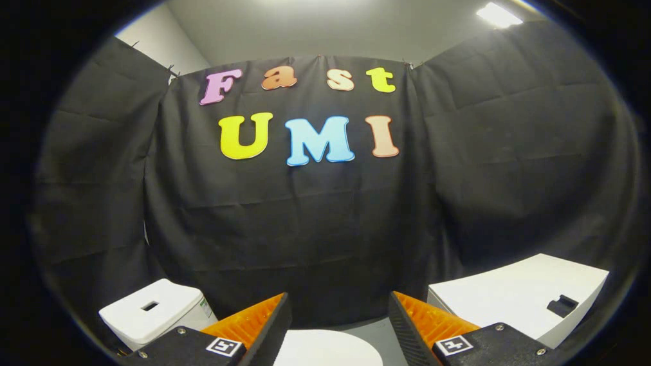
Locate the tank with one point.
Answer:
(153, 311)

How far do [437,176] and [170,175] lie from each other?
1.560 m

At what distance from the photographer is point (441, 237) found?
42.00 inches

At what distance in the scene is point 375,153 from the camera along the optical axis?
1200mm

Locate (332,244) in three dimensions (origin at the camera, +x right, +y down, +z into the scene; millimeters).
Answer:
(32, 364, 1057)

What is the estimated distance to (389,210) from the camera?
1.140 meters

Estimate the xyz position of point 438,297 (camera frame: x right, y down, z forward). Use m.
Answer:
(0.254, 0.293, 0.360)

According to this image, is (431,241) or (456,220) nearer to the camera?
(456,220)

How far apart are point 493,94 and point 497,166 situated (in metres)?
0.473

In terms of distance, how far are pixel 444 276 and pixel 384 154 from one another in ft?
3.031

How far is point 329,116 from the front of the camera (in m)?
1.229

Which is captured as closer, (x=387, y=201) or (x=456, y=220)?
(x=456, y=220)

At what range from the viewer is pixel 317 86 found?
4.190 ft

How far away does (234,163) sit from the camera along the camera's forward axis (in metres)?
1.103

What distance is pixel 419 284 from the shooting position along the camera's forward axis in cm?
109.0

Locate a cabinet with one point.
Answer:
(518,294)

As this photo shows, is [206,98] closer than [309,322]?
No

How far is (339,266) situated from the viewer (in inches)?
41.01

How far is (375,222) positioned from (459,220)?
0.463m
